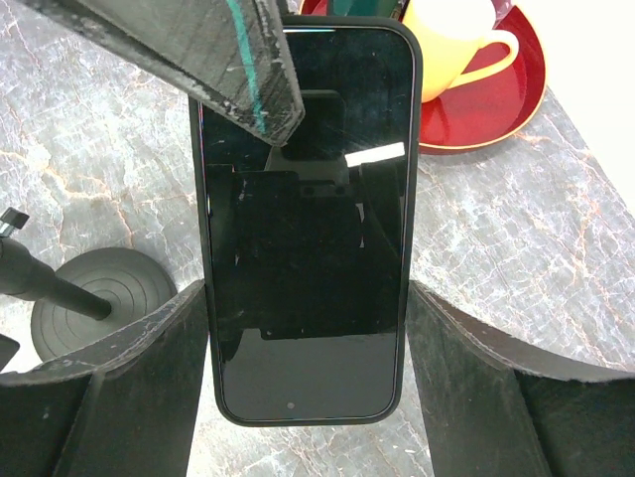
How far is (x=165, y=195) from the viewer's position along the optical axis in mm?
370

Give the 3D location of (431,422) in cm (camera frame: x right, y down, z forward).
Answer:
(3.5, 5.6, 11.7)

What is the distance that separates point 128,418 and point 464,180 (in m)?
0.41

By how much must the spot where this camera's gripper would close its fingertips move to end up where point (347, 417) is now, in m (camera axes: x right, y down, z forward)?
(0.015, 0.052, 0.009)

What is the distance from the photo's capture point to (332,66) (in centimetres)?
12.2

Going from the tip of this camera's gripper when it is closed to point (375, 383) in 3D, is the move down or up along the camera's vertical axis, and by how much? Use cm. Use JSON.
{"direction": "down", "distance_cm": 3.6}

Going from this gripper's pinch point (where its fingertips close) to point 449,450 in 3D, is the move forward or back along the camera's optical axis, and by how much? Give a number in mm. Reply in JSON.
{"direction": "back", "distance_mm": 48}

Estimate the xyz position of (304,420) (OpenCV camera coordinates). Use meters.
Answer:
(-0.005, 0.074, 0.158)

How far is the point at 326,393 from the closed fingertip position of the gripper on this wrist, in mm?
41

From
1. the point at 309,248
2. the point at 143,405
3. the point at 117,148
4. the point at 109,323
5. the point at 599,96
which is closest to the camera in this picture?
the point at 143,405

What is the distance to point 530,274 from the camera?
39.2 cm

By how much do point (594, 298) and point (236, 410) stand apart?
39.6 cm

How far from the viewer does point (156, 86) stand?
410mm

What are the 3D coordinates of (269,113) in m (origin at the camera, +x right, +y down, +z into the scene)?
(-0.012, -0.031, 0.097)

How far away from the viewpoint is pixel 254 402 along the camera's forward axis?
0.506 feet

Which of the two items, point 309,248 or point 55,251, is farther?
point 55,251

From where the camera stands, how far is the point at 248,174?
130mm

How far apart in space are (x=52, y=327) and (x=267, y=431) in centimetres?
19.1

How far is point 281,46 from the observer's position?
8.7 cm

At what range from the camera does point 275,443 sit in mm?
309

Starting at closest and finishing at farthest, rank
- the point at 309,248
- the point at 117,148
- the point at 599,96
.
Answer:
the point at 309,248 → the point at 117,148 → the point at 599,96

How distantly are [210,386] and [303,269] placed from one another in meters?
0.22

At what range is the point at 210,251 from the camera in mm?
136

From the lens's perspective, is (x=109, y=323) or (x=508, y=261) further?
(x=508, y=261)

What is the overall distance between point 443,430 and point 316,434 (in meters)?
0.24

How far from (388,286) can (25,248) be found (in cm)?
17.6

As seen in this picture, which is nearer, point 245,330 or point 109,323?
point 245,330
